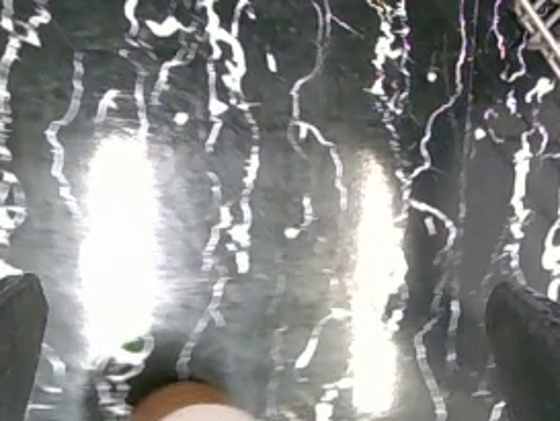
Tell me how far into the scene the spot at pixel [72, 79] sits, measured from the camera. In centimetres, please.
40 centimetres
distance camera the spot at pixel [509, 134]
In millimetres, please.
502 millimetres
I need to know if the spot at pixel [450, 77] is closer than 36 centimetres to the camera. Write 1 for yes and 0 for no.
0
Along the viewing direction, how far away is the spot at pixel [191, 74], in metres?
0.42 metres
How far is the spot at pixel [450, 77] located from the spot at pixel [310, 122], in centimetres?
10 centimetres
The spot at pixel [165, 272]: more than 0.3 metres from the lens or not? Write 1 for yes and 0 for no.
1
